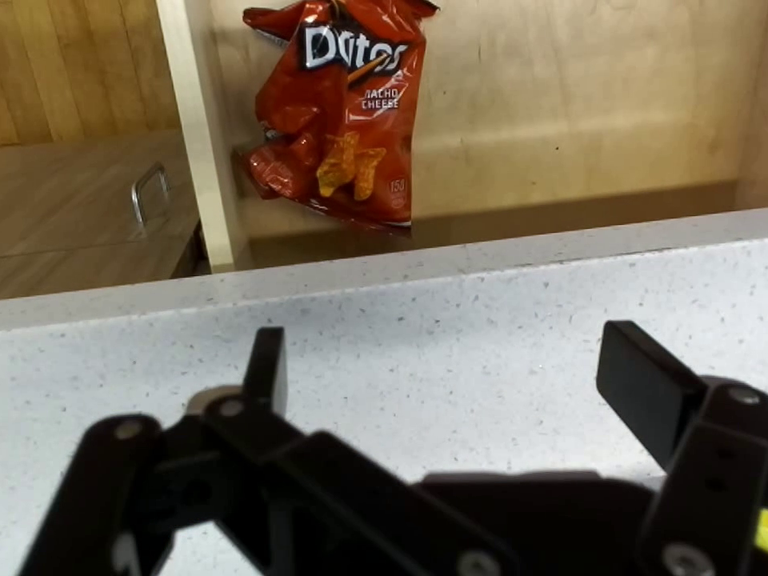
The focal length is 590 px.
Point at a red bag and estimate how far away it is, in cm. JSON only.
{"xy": [337, 97], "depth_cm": 32.8}
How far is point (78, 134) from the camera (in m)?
1.016
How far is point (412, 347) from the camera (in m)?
0.265
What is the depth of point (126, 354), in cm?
25.8
